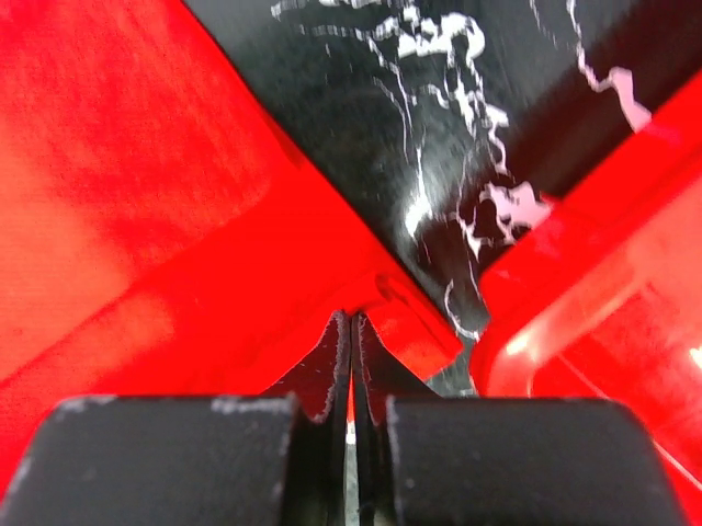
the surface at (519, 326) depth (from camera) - 10.7 cm
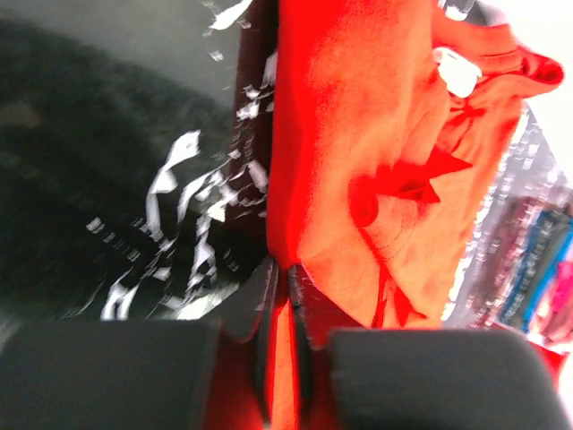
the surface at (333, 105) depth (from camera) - 13.0 cm
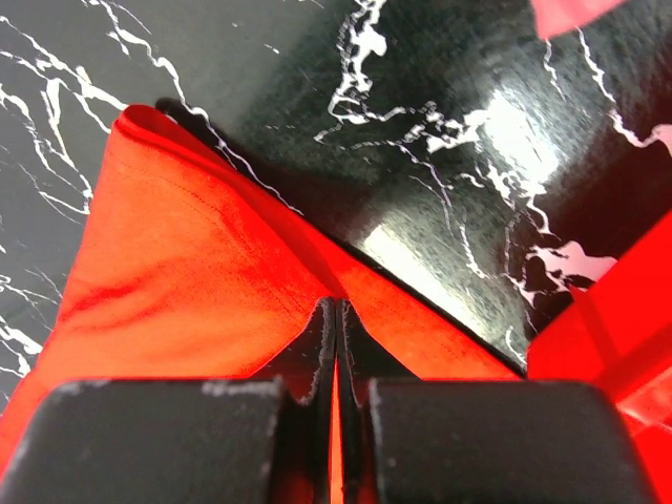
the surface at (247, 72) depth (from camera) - 17.0 cm
